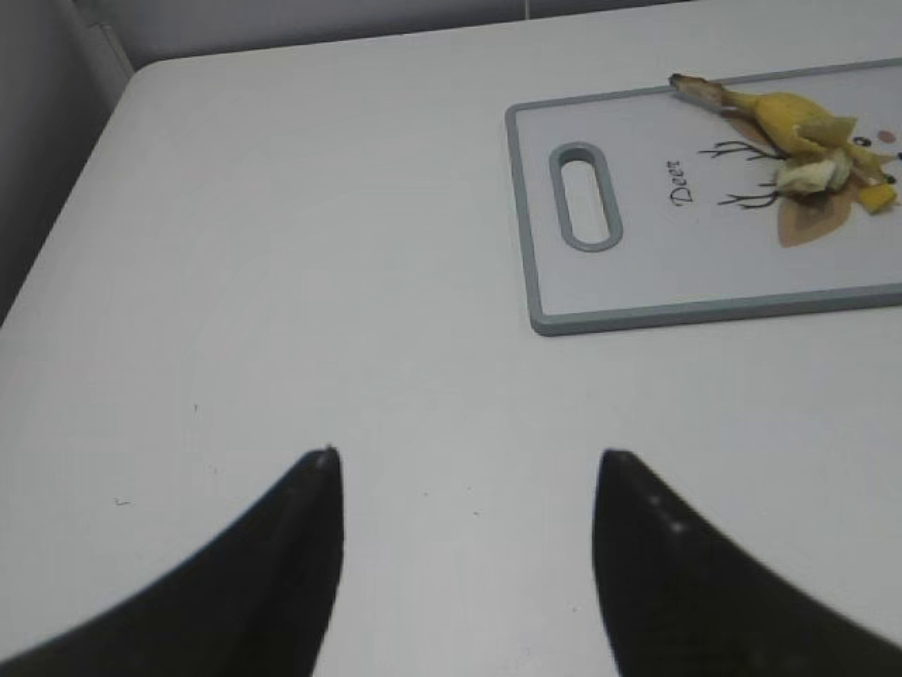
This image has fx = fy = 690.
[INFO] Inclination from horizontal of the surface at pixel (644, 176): 1°
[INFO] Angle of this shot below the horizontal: 52°
